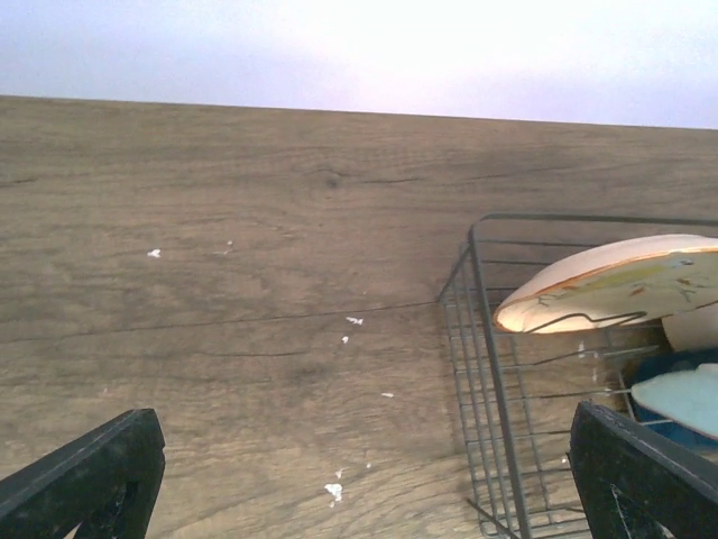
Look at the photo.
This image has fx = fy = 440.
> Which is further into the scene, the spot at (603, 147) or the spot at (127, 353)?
The spot at (603, 147).
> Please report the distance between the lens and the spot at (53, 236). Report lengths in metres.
0.365 m.
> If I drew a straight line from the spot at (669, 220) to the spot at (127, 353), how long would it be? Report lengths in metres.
0.600 m.
